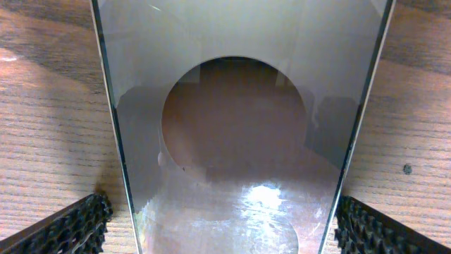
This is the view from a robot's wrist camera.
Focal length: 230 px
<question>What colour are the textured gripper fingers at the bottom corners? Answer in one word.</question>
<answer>Black</answer>
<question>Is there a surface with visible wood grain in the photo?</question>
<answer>Yes, a surface with wood grain is visible.</answer>
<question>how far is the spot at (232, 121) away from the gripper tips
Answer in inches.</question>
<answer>About 1.6 in.</answer>
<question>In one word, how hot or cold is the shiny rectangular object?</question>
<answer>Unknown</answer>
